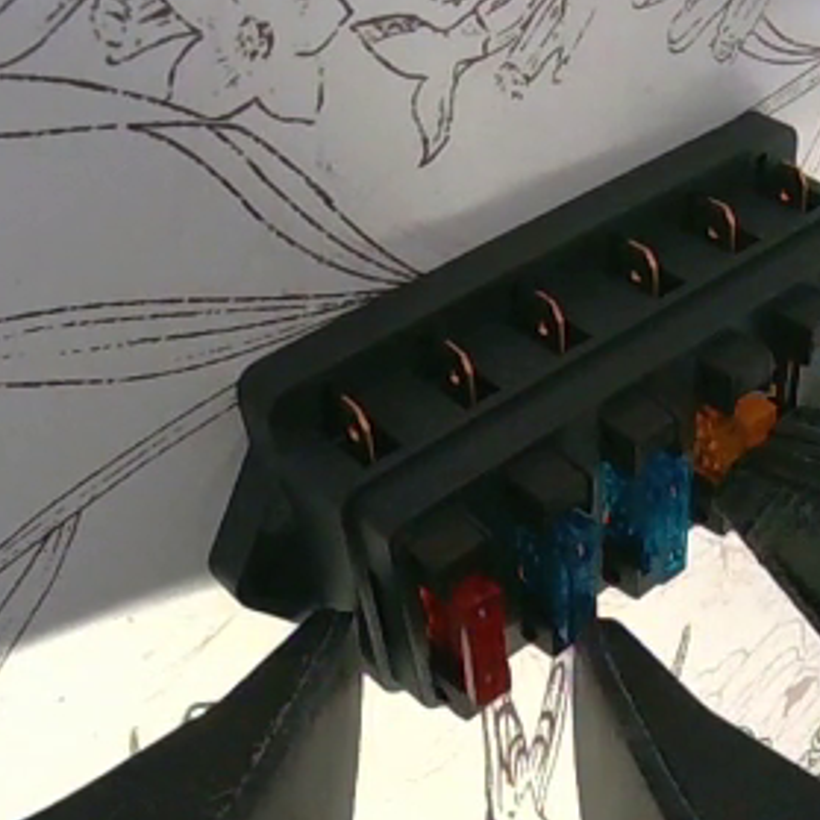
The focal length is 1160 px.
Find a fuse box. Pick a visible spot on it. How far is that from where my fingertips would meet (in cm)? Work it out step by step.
Where the fingertips would meet: at (429, 636), depth ≈ 15.0 cm
Fuse box: at (492, 448), depth ≈ 13.6 cm
Ahead = object depth - fingertip depth = 13.6 - 15.0 = -1.4 cm
Right of the fingertips ≈ 0.8 cm
Down from the fingertips ≈ -2.4 cm
Straight-line distance = √(ahead² + right² + down²) = √((-1.4)² + 0.8² + (-2.4)²) = 2.9 cm
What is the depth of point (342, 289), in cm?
14.2
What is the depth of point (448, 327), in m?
0.15
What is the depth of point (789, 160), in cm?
17.4
